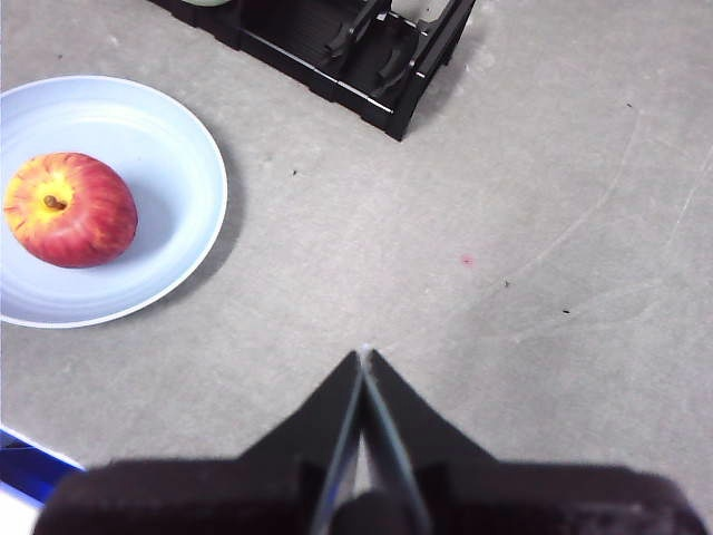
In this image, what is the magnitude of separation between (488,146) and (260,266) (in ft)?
0.766

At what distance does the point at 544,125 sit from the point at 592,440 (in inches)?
11.10

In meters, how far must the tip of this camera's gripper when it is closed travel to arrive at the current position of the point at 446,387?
0.249

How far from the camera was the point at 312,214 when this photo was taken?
0.401 meters

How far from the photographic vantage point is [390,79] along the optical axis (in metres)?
0.428

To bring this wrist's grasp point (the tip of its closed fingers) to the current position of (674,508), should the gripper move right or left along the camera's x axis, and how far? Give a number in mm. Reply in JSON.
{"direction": "right", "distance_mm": 33}

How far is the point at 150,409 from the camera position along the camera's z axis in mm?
327

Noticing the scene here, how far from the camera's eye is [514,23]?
0.521m

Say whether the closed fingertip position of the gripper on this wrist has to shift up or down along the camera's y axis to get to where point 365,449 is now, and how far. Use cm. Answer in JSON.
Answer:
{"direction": "down", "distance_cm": 1.8}

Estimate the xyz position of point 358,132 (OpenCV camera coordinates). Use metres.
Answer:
(-0.006, -0.117, 0.438)

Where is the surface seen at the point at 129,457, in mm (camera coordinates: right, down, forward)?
(-147, 119, 314)

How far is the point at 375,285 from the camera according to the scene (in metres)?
0.387

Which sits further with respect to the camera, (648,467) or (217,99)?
(217,99)

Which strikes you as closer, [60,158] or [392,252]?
[60,158]

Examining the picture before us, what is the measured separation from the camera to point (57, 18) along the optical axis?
1.400 feet

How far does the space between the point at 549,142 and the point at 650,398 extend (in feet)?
0.779

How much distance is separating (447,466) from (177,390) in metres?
0.313

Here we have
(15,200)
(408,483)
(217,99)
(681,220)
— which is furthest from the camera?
(681,220)

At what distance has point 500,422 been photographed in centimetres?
36.4

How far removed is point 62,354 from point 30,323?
0.032 m

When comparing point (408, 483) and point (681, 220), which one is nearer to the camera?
point (408, 483)

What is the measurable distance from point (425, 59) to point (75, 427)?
347mm

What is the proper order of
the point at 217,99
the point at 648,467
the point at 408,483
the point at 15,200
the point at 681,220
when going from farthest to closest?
the point at 681,220, the point at 217,99, the point at 648,467, the point at 15,200, the point at 408,483

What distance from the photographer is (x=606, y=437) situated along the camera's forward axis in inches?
14.69

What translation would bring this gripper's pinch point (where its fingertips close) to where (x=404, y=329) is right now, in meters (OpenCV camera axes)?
(0.030, 0.022, 0.245)

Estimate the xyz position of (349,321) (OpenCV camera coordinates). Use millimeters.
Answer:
(-12, 41, 373)

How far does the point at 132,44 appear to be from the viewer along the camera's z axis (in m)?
0.432
